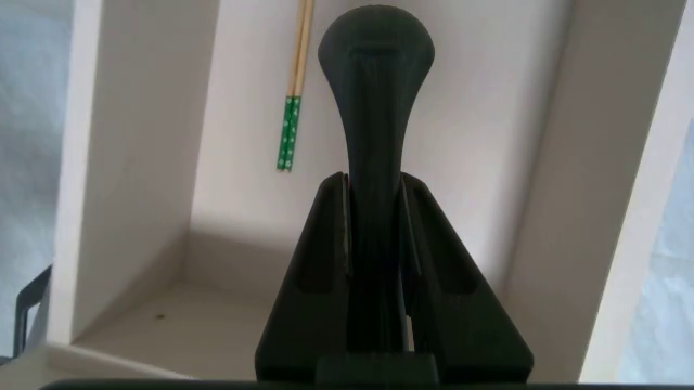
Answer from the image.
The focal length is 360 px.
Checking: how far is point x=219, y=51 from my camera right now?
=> 34.9 cm.
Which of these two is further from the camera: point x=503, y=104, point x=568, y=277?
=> Point x=503, y=104.
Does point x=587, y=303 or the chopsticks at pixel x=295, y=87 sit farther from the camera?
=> The chopsticks at pixel x=295, y=87.
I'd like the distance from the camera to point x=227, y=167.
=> 36.3 cm.
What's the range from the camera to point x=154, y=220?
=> 31.5 cm.
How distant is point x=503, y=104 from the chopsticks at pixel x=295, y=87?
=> 20.0 cm.
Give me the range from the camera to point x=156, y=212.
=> 31.4 cm.
